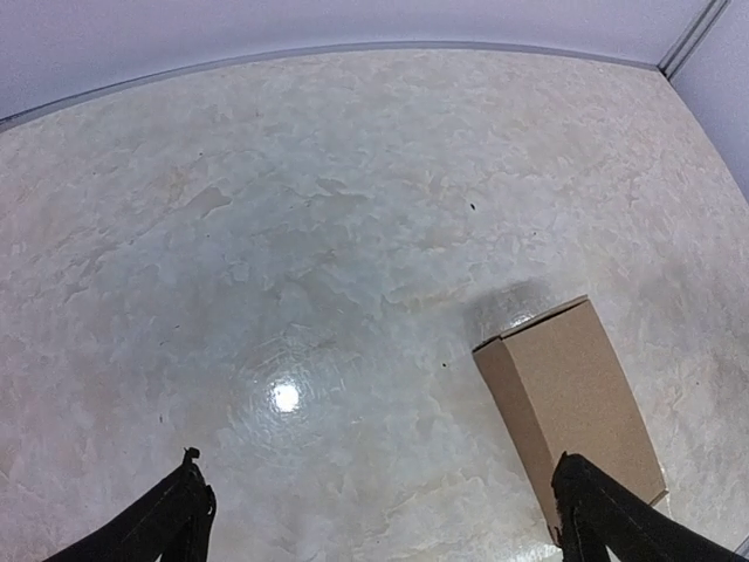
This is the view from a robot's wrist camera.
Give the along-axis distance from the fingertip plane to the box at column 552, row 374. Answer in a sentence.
Measured along the approach axis, the fingertips are short of the box at column 552, row 374 by 14.8 centimeters.
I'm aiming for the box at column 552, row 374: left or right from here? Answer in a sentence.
In the photo, the box at column 552, row 374 is found to the right of the gripper.
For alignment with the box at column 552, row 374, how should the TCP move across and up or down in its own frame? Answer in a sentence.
The alignment correction needed for the box at column 552, row 374 in the gripper's frame is 12.3 centimeters right and 8.8 centimeters down.
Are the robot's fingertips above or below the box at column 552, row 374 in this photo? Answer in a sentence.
In the photo, the robot's fingertips are below the box at column 552, row 374.
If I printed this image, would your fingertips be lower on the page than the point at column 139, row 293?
Yes.
